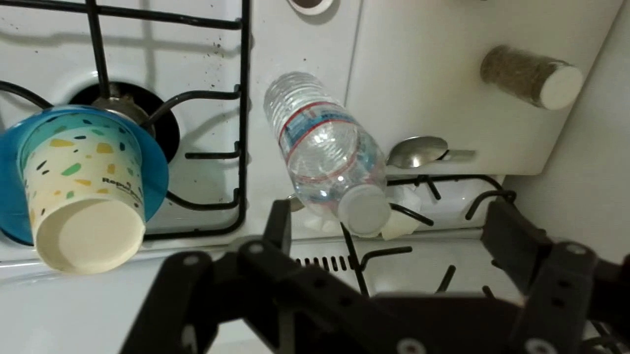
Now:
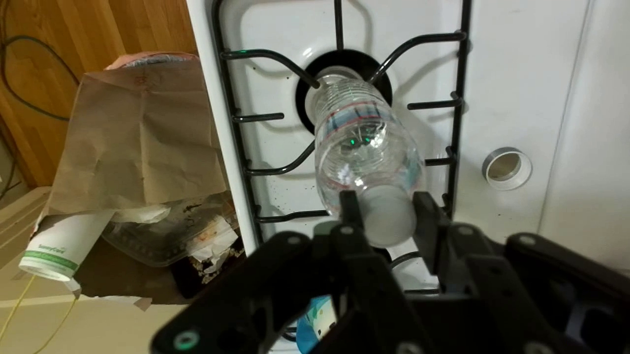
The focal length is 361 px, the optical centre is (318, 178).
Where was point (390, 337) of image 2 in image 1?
on the gripper
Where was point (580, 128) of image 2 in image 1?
out of view
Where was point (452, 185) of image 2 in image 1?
[248, 5]
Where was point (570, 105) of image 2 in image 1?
out of view
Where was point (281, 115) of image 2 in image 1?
out of view
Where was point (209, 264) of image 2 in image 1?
out of view
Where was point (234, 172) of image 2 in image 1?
out of view
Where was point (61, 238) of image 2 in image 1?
out of view
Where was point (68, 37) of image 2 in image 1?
out of view
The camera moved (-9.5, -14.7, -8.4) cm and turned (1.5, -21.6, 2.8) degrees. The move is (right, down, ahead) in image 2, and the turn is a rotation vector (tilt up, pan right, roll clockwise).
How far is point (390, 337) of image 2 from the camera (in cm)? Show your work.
In image 1: it moves with the camera, so can't triangulate
Depth by eye ≈ 7.2 cm
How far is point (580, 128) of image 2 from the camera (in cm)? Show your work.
In image 1: out of view, so can't triangulate
Depth by eye ≈ 35.8 cm
